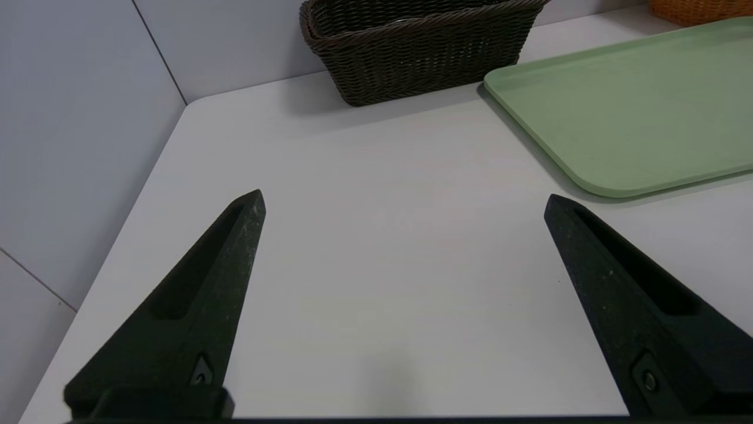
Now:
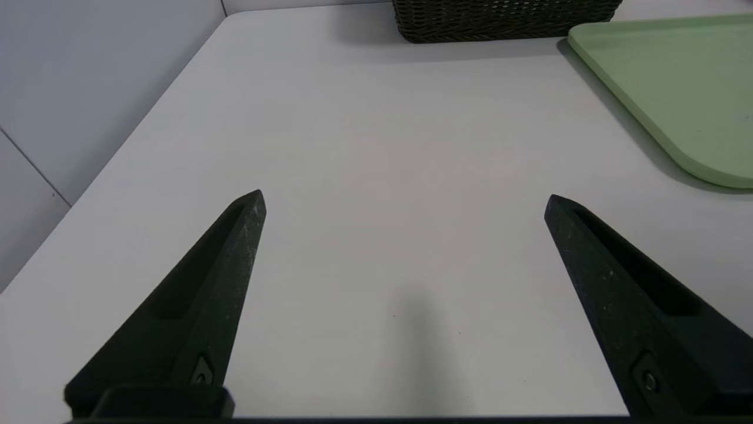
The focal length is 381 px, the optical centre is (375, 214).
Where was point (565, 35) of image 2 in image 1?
[482, 80]
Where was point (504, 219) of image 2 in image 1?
[445, 256]
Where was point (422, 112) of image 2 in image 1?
[369, 171]
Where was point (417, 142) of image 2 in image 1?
[368, 200]
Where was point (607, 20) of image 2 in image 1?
[514, 63]
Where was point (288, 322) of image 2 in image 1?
[280, 376]
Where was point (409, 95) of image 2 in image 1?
[356, 157]
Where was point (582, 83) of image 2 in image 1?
[499, 123]
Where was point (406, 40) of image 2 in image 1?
[349, 105]
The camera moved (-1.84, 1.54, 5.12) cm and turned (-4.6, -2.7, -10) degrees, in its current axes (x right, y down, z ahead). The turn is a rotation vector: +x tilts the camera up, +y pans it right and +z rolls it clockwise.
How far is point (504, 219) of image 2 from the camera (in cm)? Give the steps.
Match in image 1: (445, 256)
Lens distortion: small
Corrected for the turn = (445, 256) rotated by (4.6, 2.7, 10) degrees = (457, 239)
Disparity in x = 457 - 504 = -47 px
Pixels from centre = 457 - 375 = 82 px
Depth = (focal length · move right - pixels from centre · move ahead) / disparity = (381 · (-1.84) - 82 · 5.12) / (-47) = (-701.04 - 419.84) / (-47) = -1120.88 / (-47) = 23.8 cm
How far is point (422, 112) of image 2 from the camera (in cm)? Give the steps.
Match in image 1: (369, 171)
Lens distortion: small
Corrected for the turn = (369, 171) rotated by (4.6, 2.7, 10) degrees = (397, 141)
Disparity in y = 141 - 112 = 29 px
Pixels from centre = 141 - 214 = -73 px
Depth = (focal length · move down - pixels from centre · move ahead) / disparity = (381 · 1.54 - (-73) · 5.12) / 29 = (586.74 - (-373.76)) / 29 = 960.5 / 29 = 33.1 cm
